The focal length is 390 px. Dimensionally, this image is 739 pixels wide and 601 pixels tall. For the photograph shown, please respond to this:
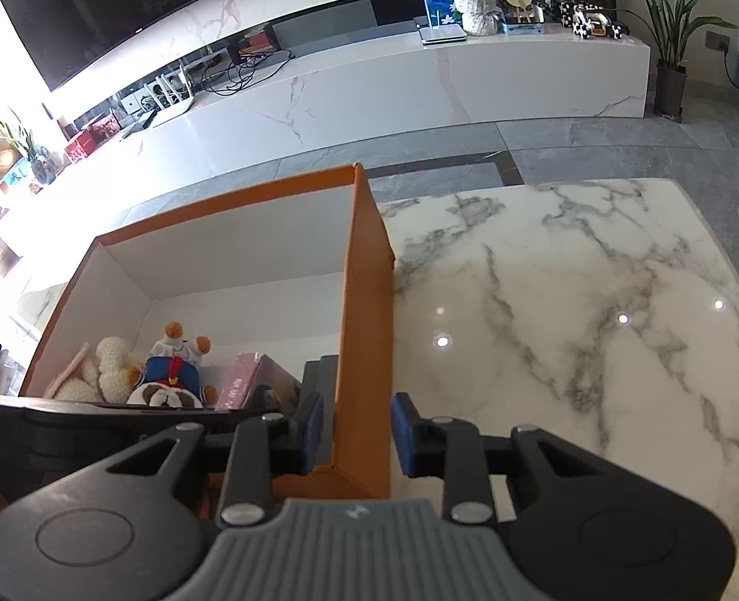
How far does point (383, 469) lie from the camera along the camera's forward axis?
217mm

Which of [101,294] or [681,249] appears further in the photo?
[101,294]

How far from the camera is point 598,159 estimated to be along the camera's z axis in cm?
99.7

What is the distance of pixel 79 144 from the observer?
1381 mm

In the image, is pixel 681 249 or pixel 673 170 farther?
pixel 673 170

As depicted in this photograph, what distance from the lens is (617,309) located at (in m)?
0.28

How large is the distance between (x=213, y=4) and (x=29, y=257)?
188.5 centimetres

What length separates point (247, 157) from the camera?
1.37m

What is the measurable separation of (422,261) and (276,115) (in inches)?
44.67

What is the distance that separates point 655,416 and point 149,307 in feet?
1.69

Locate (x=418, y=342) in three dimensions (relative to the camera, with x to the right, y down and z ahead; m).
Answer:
(0.039, 0.033, 0.308)

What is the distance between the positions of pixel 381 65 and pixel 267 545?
1.30 meters

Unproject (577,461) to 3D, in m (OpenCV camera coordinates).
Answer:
(0.044, 0.033, 0.068)

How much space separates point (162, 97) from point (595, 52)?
1664mm

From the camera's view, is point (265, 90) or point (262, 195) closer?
point (262, 195)

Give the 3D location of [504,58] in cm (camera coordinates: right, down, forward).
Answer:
(43.8, -77.8, 102.7)

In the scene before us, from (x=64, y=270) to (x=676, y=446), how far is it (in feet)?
7.04

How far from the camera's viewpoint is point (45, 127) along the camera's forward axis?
1341 mm

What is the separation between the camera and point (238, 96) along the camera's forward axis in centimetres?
116.8

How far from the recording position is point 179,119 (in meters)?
1.22

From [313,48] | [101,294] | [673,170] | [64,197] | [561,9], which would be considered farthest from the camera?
[64,197]

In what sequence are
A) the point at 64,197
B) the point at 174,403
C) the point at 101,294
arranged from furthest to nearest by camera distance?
the point at 64,197 > the point at 101,294 > the point at 174,403

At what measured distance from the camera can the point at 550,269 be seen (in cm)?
32.0
